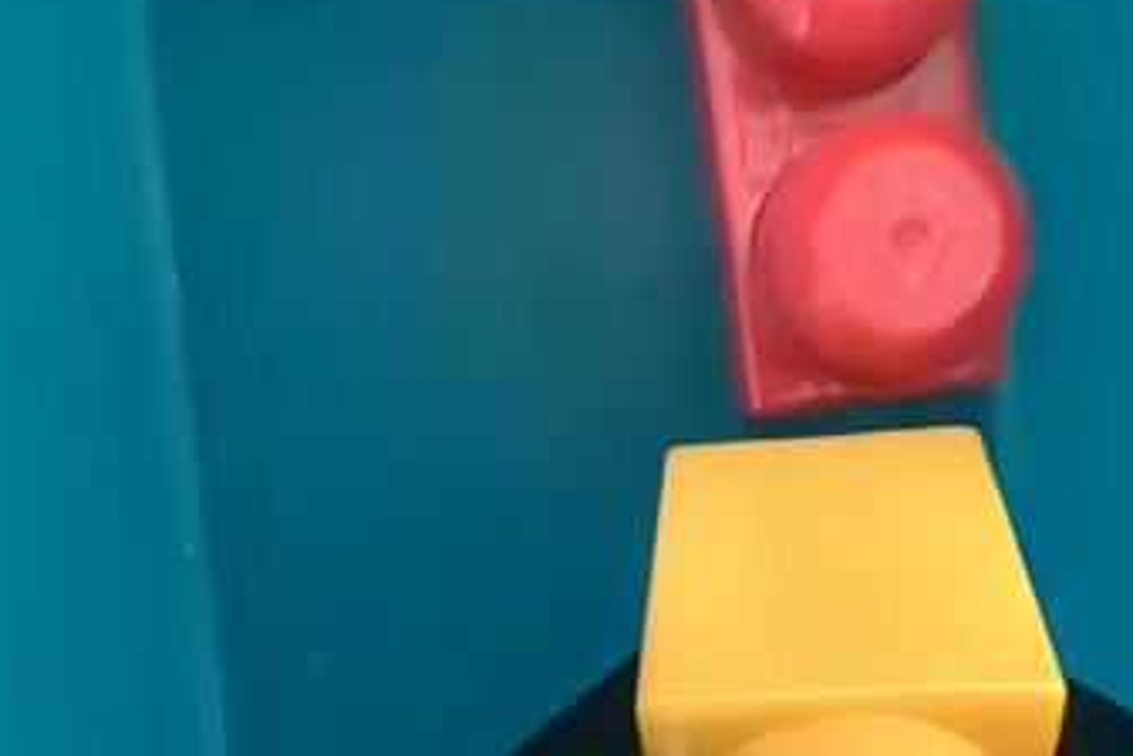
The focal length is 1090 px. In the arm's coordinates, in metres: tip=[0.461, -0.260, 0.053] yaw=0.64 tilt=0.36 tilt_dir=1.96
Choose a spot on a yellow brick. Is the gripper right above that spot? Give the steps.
Yellow brick: pixel (837, 737)
Where the gripper would land: (823, 694)
Offset right in the picture ≈ -0.005 m
Offset up in the picture ≈ 0.003 m
Picture right, in the arm's axes = (cos(yaw), sin(yaw)) = (cos(0.64), sin(0.64)) = (0.802, 0.597)
Picture up, in the arm's axes = (-sin(yaw), cos(yaw)) = (-0.597, 0.802)
Move = offset right * picture right + offset up * picture up = -0.005 * (0.802, 0.597) + 0.003 * (-0.597, 0.802) = (-0.006, -0.001) m
Target = tip + move = (0.461, -0.260) + (-0.006, -0.001) = (0.455, -0.261) m
Length of the move = sqrt((-0.006)^2 + (-0.001)^2) = 0.006 m
Lined up (within 0.02 m)? 0.006 < 0.02, so yes
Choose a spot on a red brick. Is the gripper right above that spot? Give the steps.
Red brick: pixel (854, 129)
Where the gripper would land: (823, 694)
Offset right in the picture ≈ 0.003 m
Offset up in the picture ≈ 0.056 m
Picture right, in the arm's axes = (cos(yaw), sin(yaw)) = (cos(0.64), sin(0.64)) = (0.802, 0.597)
Picture up, in the arm's axes = (-sin(yaw), cos(yaw)) = (-0.597, 0.802)
Move = offset right * picture right + offset up * picture up = 0.003 * (0.802, 0.597) + 0.056 * (-0.597, 0.802) = (-0.031, 0.047) m
Target = tip + move = (0.461, -0.260) + (-0.031, 0.047) = (0.430, -0.213) m
Length of the move = sqrt((-0.031)^2 + 0.047^2) = 0.056 m
Lined up (within 0.02 m)? 0.056 >= 0.02, so no
